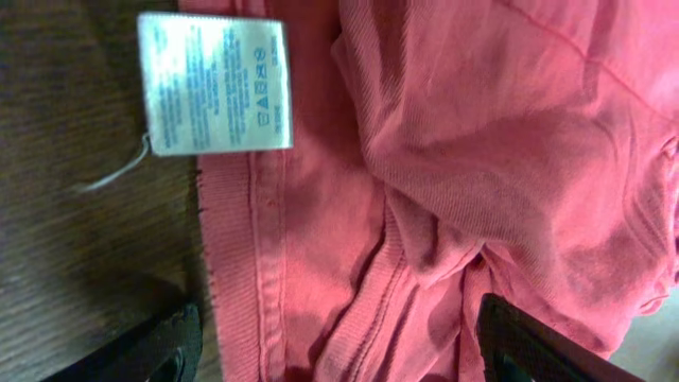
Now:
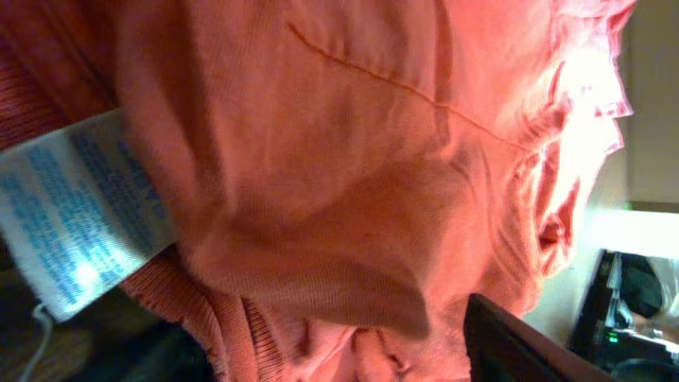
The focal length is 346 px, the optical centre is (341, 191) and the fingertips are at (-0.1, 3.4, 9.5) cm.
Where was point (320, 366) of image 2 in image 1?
[438, 281]
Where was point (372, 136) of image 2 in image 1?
[519, 80]
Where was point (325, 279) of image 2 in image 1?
[469, 187]
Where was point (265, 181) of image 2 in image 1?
[426, 99]
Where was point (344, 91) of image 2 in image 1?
[502, 32]
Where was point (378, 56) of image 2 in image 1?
[540, 1]
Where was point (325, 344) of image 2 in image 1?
[450, 257]
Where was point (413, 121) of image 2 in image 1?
[561, 72]
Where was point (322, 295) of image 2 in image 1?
[465, 200]
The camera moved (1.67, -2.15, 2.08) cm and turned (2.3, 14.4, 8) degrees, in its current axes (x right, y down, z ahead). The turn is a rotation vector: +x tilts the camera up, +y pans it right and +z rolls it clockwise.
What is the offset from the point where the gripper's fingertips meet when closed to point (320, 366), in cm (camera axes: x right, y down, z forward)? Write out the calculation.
In image 1: (438, 281)
Lens distortion: small
Corrected for the turn = (438, 281) rotated by (-2.3, -14.4, -8) degrees = (361, 284)
Disparity in y = 284 − 366 = -82 px
Pixels from centre = 284 − 191 = 93 px
Depth = (focal length × move down − pixels from centre × move ahead) ÷ disparity = (346 × (-2.15) − 93 × 2.08) ÷ (-82) = (-743.9 − 193.44) ÷ (-82) = -937.34 ÷ (-82) = 11.4 cm
Right of the camera = (x − centre x) × depth ÷ focal length = (320 − 341) × 11.4 ÷ 346 = -0.7 cm
Down from the camera = (y − centre y) × depth ÷ focal length = (366 − 191) × 11.4 ÷ 346 = 5.8 cm
Offset = (right, down, depth) − fingertips = (-0.7, 5.8, 11.4) − (-0.1, 3.4, 9.5) = (-0.6, 2.4, 1.9) cm
If I closed now, would that point be between the fingertips? no
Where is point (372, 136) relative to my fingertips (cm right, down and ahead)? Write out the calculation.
In image 1: (519, 80)
Lens distortion: small
Corrected for the turn = (519, 80) rotated by (-2.3, -14.4, -8) degrees = (404, 88)
Disparity in y = 88 − 136 = -48 px
Pixels from centre = 88 − 191 = -103 px
Depth = (focal length × move down − pixels from centre × move ahead) ÷ disparity = (346 × (-2.15) − (-103) × 2.08) ÷ (-48) = (-743.9 − (-214.24)) ÷ (-48) = -529.66 ÷ (-48) = 11.0 cm
Right of the camera = (x − centre x) × depth ÷ focal length = (372 − 341) × 11.0 ÷ 346 = 1.0 cm
Down from the camera = (y − centre y) × depth ÷ focal length = (136 − 191) × 11.0 ÷ 346 = -1.7 cm
Offset = (right, down, depth) − fingertips = (1.0, -1.7, 11.0) − (-0.1, 3.4, 9.5) = (1.1, -5.1, 1.5) cm
If I closed now, would that point be between the fingertips? no
